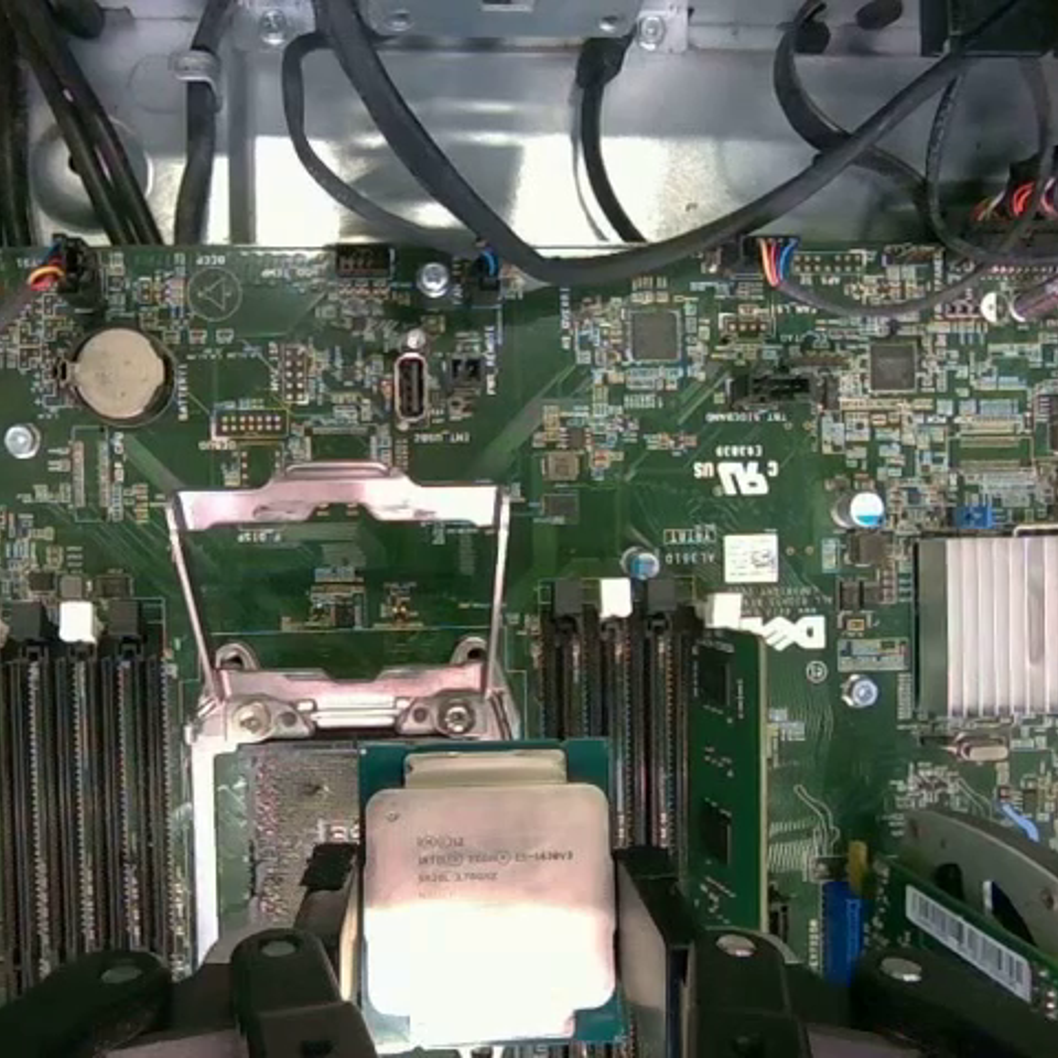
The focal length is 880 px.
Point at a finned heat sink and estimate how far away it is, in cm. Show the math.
Location: (1019, 629)
Edges: (1021, 535), (1025, 714)
Size in pixels = √((1025 - 1021)² + (714 - 535)²) = 179 px
Actual size ≈ 4.1 cm
Depth = focal length · actual size / size in pixels = 880 · 4.1 / 179 = 20.2 cm
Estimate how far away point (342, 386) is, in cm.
20.1
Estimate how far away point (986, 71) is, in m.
0.215
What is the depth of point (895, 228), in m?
0.220
